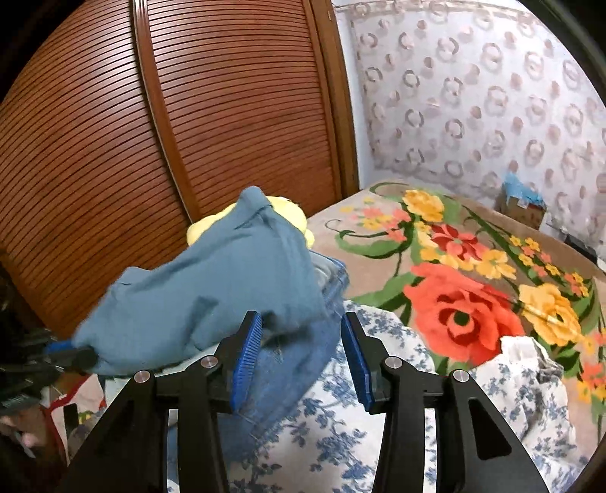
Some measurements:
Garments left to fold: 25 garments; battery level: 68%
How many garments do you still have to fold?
I still have 25 garments left to fold.
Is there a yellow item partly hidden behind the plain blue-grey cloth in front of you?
Yes, something yellow is peeking out from behind the blue-grey cloth.
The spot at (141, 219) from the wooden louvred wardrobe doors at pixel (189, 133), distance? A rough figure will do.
It's about 28 centimeters.
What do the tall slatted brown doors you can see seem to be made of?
Wood
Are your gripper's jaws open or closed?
My gripper's jaws are open.
